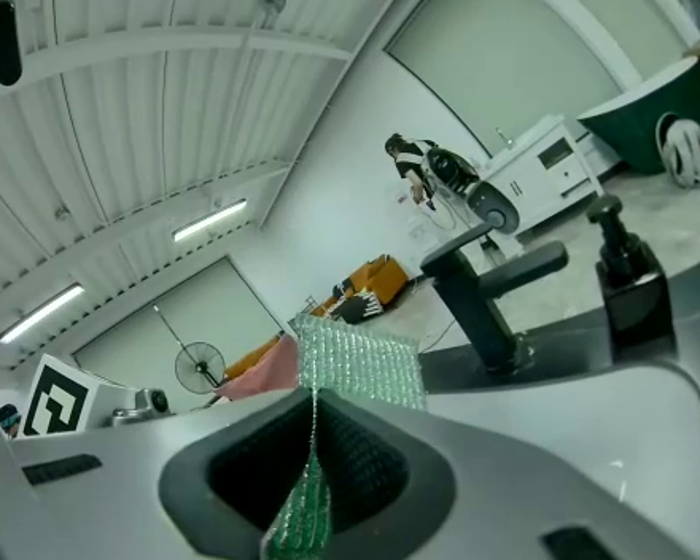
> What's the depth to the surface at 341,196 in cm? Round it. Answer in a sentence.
Its depth is about 339cm.
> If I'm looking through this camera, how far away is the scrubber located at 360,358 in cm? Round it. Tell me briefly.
14cm.
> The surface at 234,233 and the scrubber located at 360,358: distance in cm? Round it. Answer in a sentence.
The distance is about 492cm.
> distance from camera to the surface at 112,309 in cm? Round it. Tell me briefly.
Depth: 275cm.
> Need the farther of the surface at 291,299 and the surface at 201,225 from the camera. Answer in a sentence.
That would be the surface at 291,299.
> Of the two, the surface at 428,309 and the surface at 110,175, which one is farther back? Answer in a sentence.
The surface at 428,309 lies farther out.
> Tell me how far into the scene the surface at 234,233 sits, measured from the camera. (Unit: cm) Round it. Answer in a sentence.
The surface at 234,233 sits about 438cm away.
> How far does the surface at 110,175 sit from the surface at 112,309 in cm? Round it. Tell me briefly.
Straight line: 268cm.
